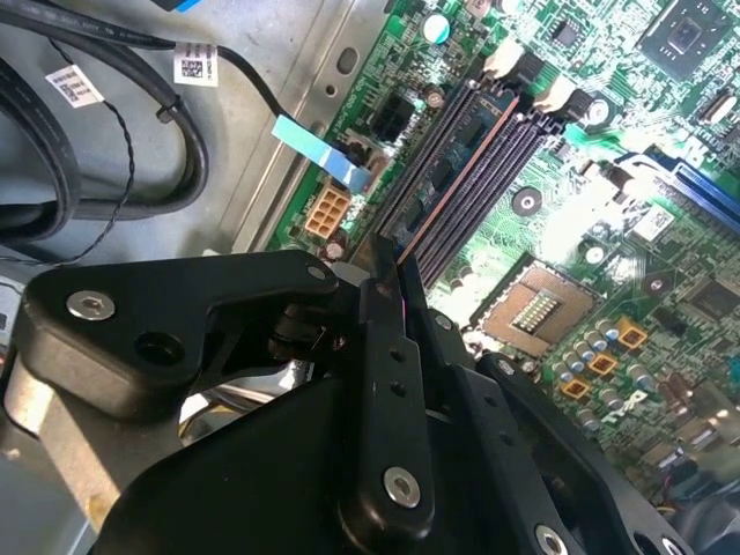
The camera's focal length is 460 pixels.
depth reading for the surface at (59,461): 66 millimeters
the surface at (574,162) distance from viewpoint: 170 millimeters
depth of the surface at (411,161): 165 millimeters
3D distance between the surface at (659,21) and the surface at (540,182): 61 millimeters
